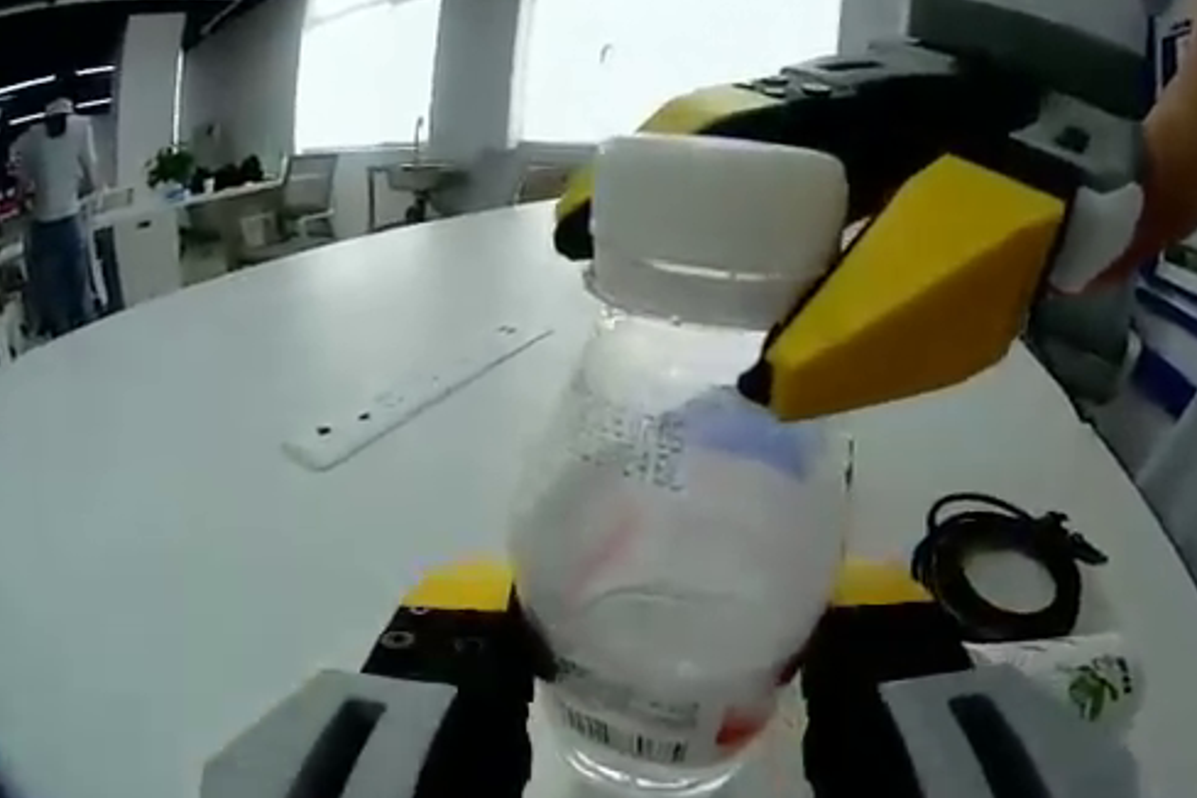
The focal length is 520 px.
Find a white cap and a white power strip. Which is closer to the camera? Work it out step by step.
White cap: at (715, 228), depth ≈ 5.6 cm
White power strip: at (336, 439), depth ≈ 28.7 cm
Depths: 5.6 < 28.7
Closer: white cap
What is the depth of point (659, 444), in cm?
6.6
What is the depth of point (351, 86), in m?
3.007
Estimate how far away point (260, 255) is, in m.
2.264
